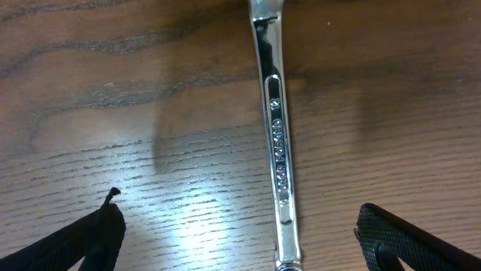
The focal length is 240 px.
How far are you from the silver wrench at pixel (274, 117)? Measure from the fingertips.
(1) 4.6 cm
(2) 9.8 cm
(1) 4.6 cm
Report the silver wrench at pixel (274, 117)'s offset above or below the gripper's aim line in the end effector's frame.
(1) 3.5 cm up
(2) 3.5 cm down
(1) 3.5 cm up
